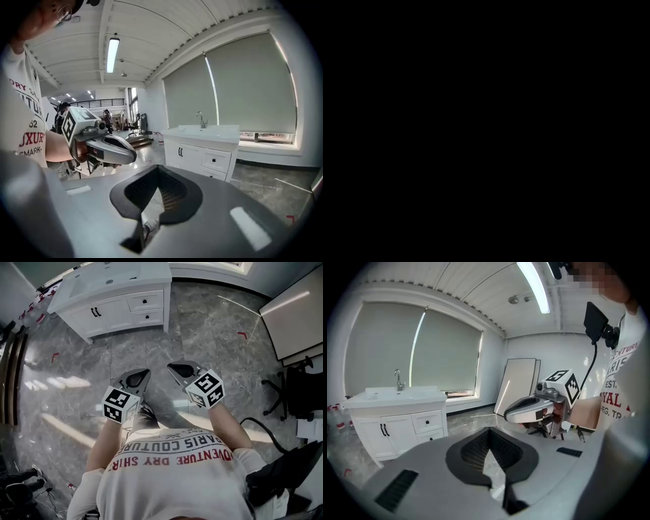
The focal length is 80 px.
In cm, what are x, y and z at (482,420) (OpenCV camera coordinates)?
(-17.2, 76.2, 188.0)

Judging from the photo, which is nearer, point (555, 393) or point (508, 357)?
point (555, 393)

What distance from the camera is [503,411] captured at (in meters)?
2.220

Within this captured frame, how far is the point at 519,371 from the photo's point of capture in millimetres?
2205

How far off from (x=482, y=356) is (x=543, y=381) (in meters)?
2.490

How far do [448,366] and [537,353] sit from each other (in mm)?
2759

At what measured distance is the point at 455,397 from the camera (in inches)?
87.69

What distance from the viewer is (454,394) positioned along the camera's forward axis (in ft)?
7.210

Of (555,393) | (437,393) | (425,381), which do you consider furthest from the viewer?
(425,381)

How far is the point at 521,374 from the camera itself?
83.80 inches

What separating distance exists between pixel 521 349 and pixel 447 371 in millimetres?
2627

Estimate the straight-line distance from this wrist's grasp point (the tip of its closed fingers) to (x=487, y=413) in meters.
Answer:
2.313

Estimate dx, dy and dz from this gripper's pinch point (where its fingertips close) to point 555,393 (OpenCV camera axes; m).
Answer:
(0.134, -0.047, 0.022)

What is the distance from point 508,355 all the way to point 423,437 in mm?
3358

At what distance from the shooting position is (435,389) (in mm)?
1003

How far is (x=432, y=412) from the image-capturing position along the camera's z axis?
647 mm

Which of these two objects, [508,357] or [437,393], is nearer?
[437,393]

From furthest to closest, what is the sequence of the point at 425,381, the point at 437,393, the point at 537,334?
1. the point at 537,334
2. the point at 425,381
3. the point at 437,393

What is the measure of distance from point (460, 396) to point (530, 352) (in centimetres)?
283.9

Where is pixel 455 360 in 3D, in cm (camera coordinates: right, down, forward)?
(-93.8, -83.1, 192.5)

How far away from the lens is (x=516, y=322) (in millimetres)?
1967

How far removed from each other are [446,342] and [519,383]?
2.299m

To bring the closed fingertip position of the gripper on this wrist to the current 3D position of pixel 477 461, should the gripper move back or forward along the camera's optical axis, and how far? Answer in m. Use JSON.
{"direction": "back", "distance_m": 0.039}

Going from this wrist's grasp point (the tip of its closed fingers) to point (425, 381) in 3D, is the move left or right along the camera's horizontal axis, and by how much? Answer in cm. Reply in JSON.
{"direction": "left", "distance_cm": 151.7}

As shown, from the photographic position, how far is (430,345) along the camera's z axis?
137.9cm

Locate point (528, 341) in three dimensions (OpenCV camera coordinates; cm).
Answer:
(145.0, -184.3, 234.5)

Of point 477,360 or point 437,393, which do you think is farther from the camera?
point 477,360
